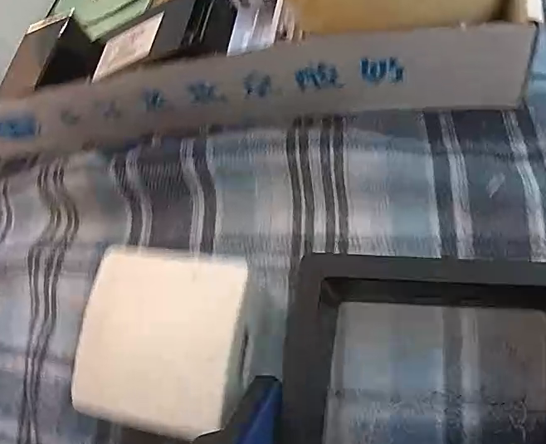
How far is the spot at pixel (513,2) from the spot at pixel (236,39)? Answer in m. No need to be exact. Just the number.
0.10

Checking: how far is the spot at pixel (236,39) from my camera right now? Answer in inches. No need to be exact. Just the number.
7

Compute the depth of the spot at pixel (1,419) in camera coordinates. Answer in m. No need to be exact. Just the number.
0.16

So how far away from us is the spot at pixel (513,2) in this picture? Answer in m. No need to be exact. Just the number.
0.12

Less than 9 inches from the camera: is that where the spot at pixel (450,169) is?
yes

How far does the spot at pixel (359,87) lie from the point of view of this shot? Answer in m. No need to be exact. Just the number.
0.15

